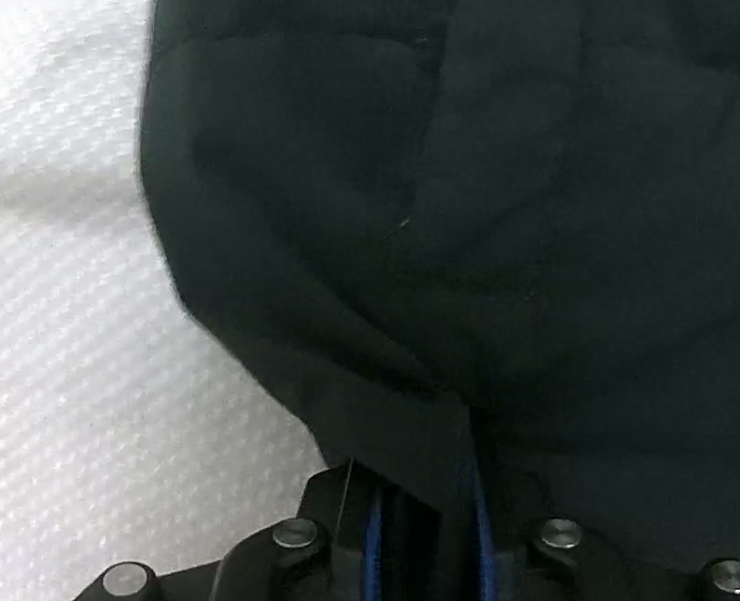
<question>Estimate how far from the lens pixel (x=464, y=7) is.</question>
<answer>The depth is 4.9 inches.</answer>
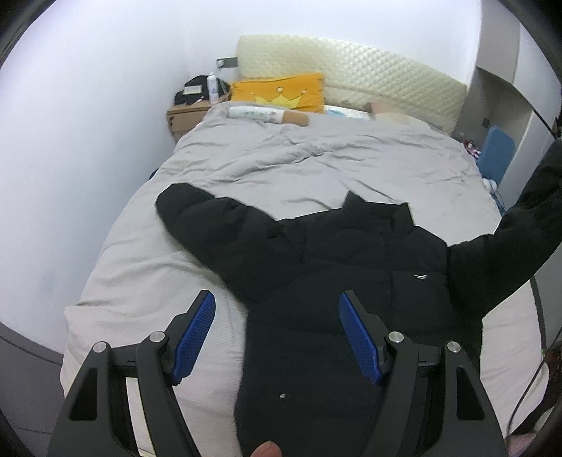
<question>Estimate how far from the lens pixel (x=315, y=404) is.</question>
<answer>The depth is 11.4 inches.</answer>
